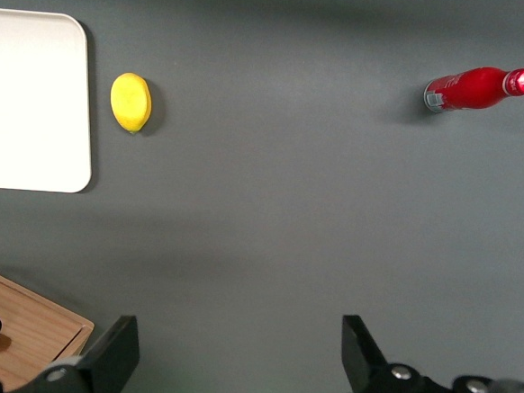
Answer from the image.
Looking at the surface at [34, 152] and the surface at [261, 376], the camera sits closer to the surface at [34, 152].
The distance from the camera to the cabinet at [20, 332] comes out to 515 mm.
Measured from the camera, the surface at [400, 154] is 579 mm away.
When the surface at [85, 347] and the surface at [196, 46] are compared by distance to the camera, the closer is the surface at [196, 46].
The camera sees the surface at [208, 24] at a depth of 531 mm.
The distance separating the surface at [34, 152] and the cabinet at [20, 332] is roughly 284 mm.
